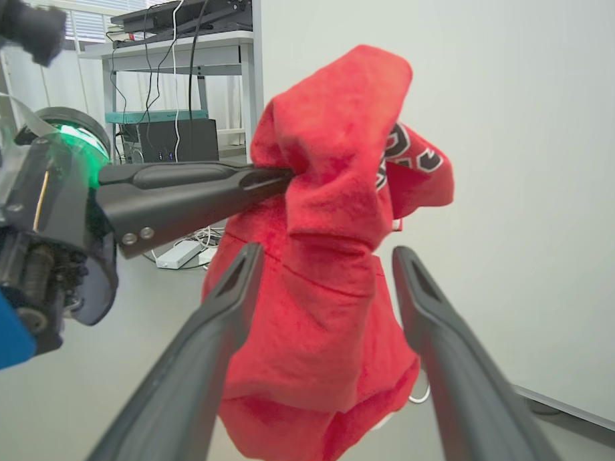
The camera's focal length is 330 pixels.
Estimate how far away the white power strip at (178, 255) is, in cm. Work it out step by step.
Real size ~ 18.5 cm
Opposite edges: (161, 267), (199, 242)
Size in pixels = sqrt((199 - 161)**2 + (267 - 242)**2) = 45 px
Distance = focal length * real size / size in pixels = 330 * 18.5 / 45 = 135.7 cm
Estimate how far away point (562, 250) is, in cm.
55.4
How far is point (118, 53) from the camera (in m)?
1.26
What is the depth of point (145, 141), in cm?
167.0
